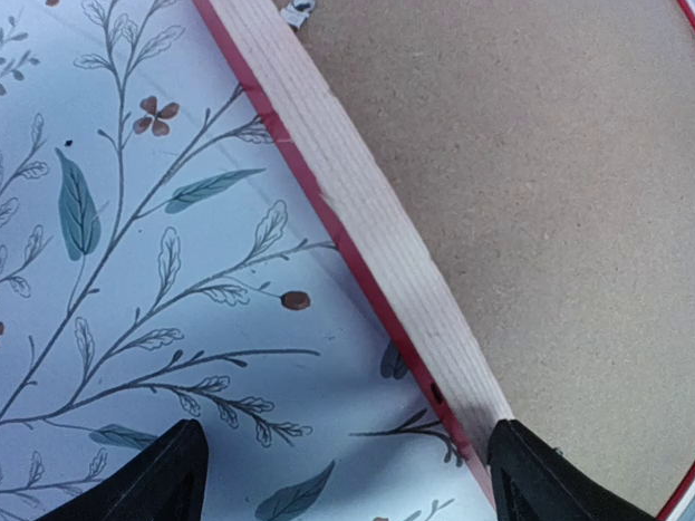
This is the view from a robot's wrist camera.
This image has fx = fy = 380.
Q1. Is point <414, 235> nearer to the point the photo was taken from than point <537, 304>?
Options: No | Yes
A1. Yes

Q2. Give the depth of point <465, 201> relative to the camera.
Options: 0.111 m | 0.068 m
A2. 0.111 m

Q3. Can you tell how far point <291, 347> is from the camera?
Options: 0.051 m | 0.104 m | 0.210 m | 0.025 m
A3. 0.104 m

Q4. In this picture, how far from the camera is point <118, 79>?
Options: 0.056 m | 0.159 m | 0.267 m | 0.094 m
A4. 0.094 m

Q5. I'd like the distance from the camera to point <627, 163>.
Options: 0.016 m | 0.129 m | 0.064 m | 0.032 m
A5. 0.129 m

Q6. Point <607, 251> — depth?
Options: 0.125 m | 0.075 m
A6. 0.125 m

